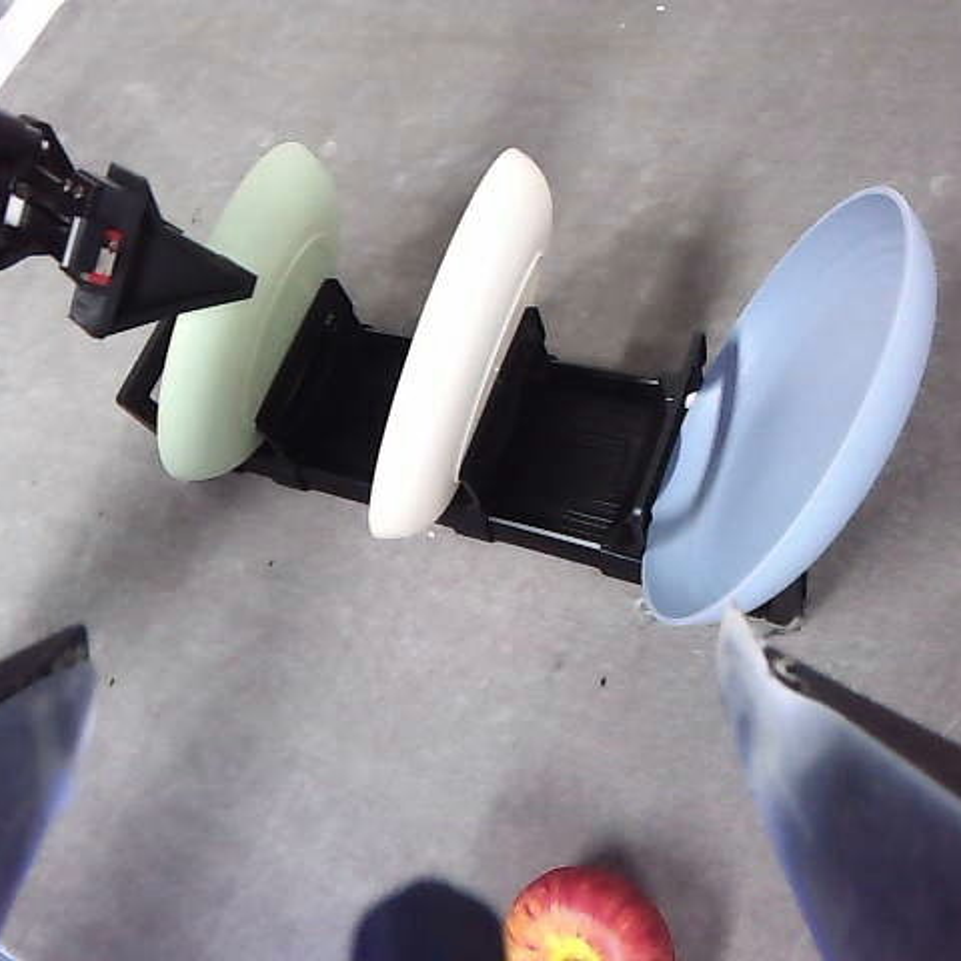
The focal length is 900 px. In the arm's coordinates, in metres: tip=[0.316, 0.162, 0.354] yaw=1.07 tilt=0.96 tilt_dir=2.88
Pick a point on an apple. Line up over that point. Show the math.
Apple: at (591, 915)
Where the gripper would land: (626, 894)
Error right in the image ≈ -0.014 m
Error up in the image ≈ -0.008 m
Image right, in the arm's axes = (cos(yaw), sin(yaw)) = (cos(1.07), sin(1.07)) = (0.480, 0.877)
Image up, in the arm's axes = (-sin(yaw), cos(yaw)) = (-0.877, 0.480)
Move = error right × image right + error up × image up = -0.014 × (0.480, 0.877) + (-0.008) × (-0.877, 0.480) = (0.000, -0.016) m
Goal = tip + move = (0.316, 0.162) + (0.000, -0.016) = (0.316, 0.146) m
Length of the move = √(0.000² + (-0.016)²) = 0.016 m
Lined up already (within 0.02 m)? 0.016 < 0.02, so yes
